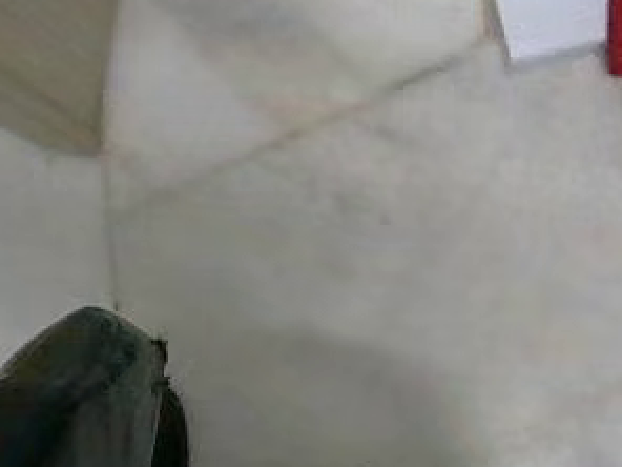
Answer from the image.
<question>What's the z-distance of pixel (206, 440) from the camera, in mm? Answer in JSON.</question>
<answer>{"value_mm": 669}</answer>
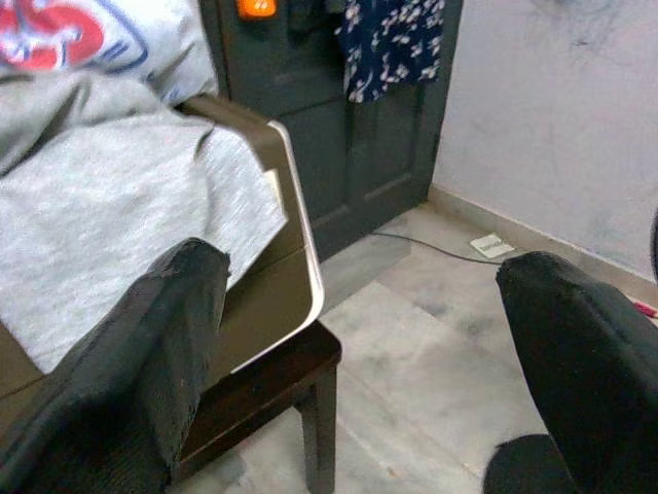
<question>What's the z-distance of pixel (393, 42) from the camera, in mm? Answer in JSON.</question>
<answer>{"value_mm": 959}</answer>
